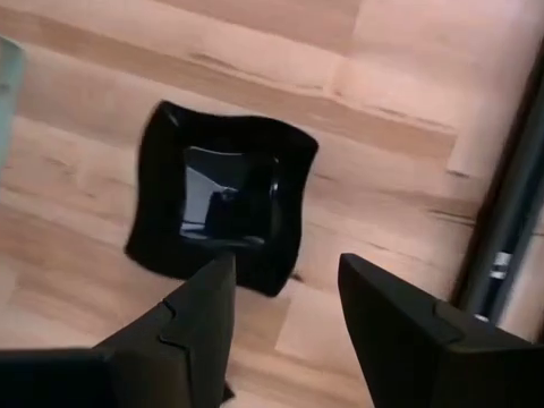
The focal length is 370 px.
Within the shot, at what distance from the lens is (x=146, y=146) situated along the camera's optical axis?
0.218m

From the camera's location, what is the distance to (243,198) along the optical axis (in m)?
0.218

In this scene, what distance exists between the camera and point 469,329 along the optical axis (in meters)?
0.063

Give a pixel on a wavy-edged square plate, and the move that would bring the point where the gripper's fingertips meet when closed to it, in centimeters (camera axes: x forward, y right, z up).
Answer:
(222, 201), offset (10.9, -3.6, 2.1)

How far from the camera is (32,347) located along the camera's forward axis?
0.751ft

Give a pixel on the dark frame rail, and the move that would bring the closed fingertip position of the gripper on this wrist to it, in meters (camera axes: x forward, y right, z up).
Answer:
(523, 183), offset (0.089, 0.126, 0.030)

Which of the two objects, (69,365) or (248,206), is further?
(248,206)

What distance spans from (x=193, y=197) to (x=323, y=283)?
0.093m

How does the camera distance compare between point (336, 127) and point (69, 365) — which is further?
point (336, 127)

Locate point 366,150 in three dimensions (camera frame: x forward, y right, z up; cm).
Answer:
(21.5, 5.4, 3.1)

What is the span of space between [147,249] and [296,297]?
95 mm

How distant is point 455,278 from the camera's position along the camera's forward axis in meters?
0.218

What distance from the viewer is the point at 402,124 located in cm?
21.3

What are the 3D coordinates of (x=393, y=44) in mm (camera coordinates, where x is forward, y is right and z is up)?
(210, 69, 90)

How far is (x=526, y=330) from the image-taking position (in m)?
0.221

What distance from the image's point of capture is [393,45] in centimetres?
21.0

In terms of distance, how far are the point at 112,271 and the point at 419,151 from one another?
0.198 m

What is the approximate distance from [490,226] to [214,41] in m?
0.186
